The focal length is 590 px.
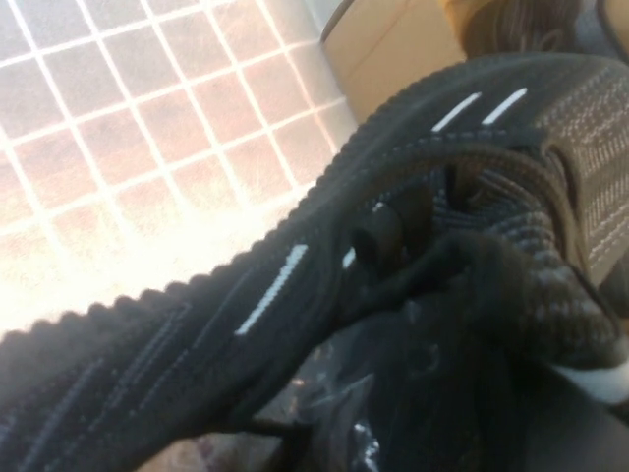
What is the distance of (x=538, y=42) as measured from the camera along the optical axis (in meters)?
0.43

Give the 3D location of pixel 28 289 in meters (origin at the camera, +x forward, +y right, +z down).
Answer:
(0.341, -0.159, 0.027)

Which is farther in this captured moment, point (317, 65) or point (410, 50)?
point (317, 65)

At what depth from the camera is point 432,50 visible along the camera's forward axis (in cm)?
33.7

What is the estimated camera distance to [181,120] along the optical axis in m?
0.40

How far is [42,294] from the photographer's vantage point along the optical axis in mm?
343

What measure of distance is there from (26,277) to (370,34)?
0.839ft

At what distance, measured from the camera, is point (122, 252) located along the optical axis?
0.36 metres

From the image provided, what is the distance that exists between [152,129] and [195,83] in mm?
46

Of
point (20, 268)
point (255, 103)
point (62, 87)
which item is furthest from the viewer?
point (255, 103)

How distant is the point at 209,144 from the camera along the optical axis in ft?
1.31

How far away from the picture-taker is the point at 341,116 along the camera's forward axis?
0.44m

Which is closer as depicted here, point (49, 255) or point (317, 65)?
point (49, 255)

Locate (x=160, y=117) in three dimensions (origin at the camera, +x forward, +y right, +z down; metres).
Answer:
(0.391, -0.096, -0.083)

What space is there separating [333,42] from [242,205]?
137 mm

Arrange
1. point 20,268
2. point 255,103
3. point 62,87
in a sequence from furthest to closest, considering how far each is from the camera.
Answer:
point 255,103, point 62,87, point 20,268

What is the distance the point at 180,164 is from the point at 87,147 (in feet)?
0.19

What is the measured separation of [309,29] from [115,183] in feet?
0.61

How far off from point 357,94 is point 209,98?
10.4cm

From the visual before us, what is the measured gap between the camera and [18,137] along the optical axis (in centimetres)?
35.8

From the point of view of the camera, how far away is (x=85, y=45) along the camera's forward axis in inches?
15.12

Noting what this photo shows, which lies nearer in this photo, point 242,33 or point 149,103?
point 149,103

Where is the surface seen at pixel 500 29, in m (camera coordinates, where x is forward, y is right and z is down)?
(0.444, 0.145, -0.159)
